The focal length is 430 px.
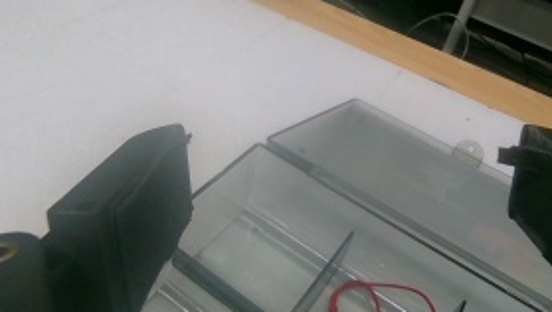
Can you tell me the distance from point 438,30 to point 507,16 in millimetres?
246

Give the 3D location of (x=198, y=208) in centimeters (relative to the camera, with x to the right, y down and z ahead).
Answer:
(-3.4, 2.3, 19.8)

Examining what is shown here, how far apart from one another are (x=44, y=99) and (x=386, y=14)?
1.557 m

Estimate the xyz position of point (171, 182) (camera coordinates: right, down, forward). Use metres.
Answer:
(-0.021, 0.005, 0.089)

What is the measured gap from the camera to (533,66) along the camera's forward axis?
155.2 cm

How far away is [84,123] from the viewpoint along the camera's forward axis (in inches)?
10.93

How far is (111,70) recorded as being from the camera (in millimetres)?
318

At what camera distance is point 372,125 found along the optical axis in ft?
0.995

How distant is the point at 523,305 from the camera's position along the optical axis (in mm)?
174

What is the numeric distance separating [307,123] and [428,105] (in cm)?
12.9

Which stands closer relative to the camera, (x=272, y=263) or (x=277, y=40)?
(x=272, y=263)

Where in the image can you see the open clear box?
[412,186]

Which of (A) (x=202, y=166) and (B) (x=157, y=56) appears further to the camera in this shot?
(B) (x=157, y=56)

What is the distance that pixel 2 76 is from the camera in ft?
0.988

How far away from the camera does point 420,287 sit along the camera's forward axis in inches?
8.12

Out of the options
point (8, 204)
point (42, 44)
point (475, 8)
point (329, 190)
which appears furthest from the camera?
point (475, 8)

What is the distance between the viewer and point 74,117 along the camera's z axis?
0.280m

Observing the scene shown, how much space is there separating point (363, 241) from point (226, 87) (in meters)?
0.161
